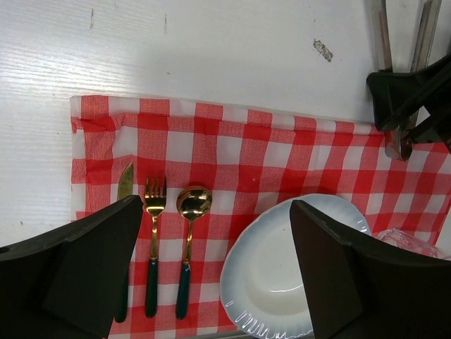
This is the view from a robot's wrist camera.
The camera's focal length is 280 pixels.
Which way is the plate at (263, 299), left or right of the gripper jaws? Right.
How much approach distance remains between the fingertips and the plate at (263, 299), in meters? 0.019m.
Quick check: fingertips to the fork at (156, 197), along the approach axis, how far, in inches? The fork at (156, 197): 3.4in.
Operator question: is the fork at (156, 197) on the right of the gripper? No.
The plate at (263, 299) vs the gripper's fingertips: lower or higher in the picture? In the picture, the plate at (263, 299) appears lower than the gripper's fingertips.
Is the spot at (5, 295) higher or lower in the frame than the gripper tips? The spot at (5, 295) is lower in the frame.
